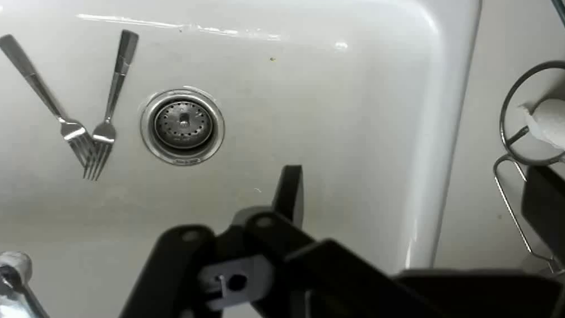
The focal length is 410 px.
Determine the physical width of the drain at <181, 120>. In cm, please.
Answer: approx. 11.4cm
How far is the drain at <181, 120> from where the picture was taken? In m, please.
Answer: approx. 0.598m
